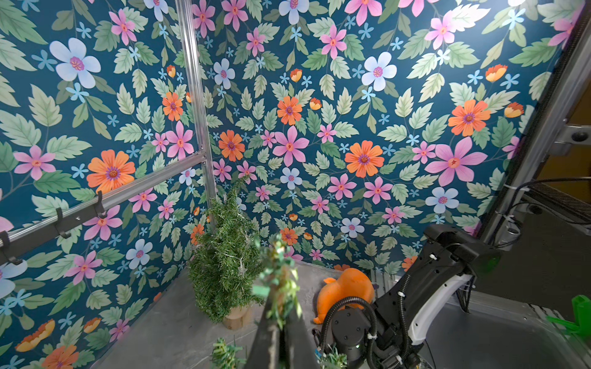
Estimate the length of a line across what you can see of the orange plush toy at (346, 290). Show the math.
Physical span ≈ 19.4 cm
Edge pixels: (317, 303), (370, 281)
Apparent span = √((370 − 317)² + (303 − 281)²) = 57 px
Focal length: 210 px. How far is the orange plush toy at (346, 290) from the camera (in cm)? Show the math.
Depth = focal length × physical span / apparent span = 210 × 19.4 / 57 = 71.5 cm
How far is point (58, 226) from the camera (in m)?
0.435
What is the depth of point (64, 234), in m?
0.441
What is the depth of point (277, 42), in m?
0.633
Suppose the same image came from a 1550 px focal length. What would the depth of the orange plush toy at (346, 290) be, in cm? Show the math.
Depth = focal length × physical span / apparent span = 1550 × 19.4 / 57 = 527.5 cm
